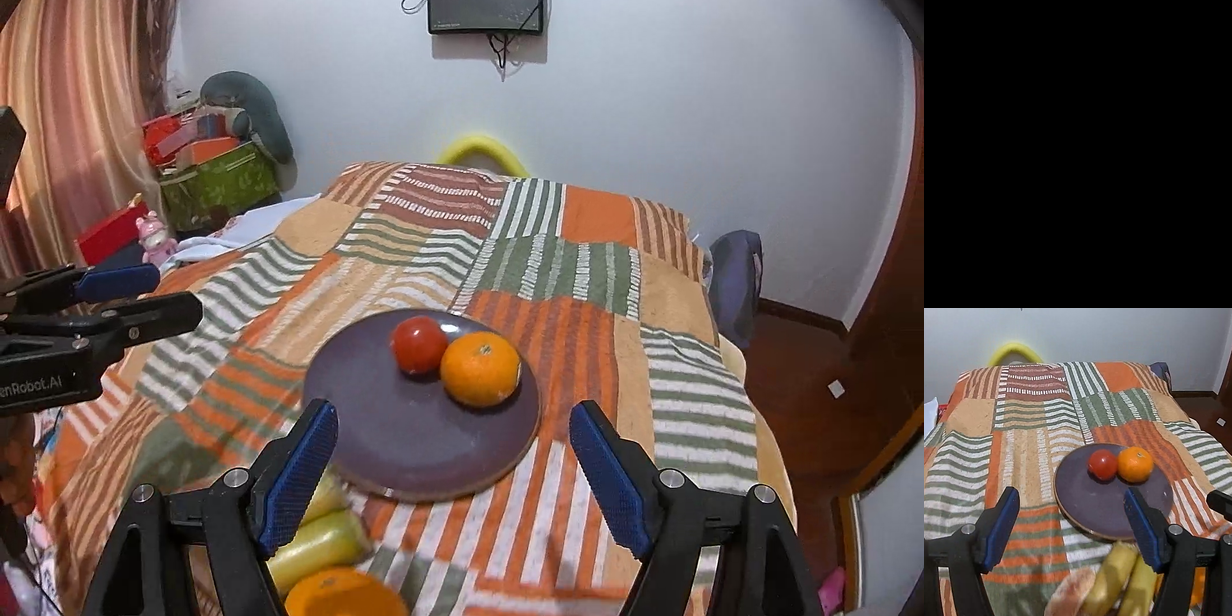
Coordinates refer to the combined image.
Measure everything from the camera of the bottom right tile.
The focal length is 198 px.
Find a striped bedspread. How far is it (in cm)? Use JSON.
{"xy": [1023, 441], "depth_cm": 39.5}
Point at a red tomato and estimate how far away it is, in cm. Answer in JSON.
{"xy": [1102, 464], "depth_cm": 30.4}
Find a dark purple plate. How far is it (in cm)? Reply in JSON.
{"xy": [1097, 508], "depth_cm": 27.7}
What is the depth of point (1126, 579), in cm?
18.3
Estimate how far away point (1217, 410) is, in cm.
166.5
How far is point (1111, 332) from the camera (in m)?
1.242
